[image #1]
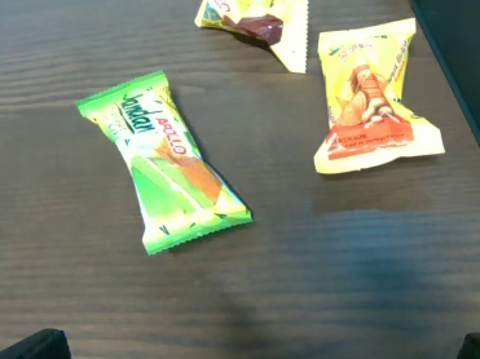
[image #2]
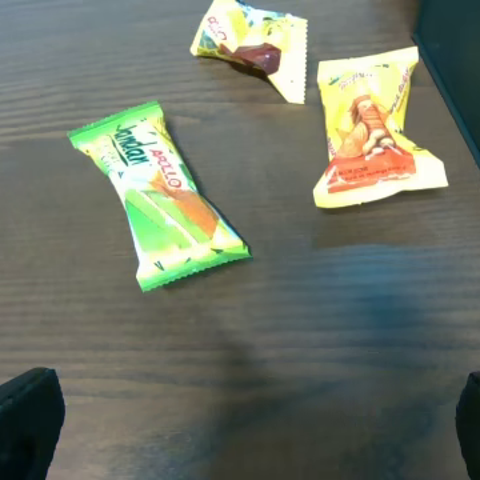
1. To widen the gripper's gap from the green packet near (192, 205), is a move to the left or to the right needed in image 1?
right
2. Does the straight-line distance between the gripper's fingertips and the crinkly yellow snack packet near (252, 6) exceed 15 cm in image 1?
Yes
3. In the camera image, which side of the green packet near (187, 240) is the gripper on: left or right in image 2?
right
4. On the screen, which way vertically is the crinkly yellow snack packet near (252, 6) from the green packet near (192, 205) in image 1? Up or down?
up
